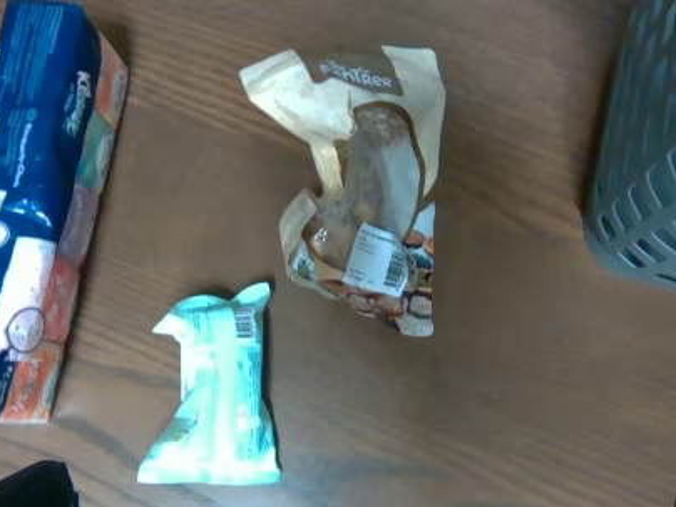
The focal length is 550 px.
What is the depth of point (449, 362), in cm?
37.7
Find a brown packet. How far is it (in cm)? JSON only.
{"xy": [355, 101], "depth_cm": 35.7}
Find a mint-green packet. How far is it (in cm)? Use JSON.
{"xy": [215, 449], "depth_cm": 33.1}
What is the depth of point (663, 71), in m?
0.289
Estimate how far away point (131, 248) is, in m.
0.388
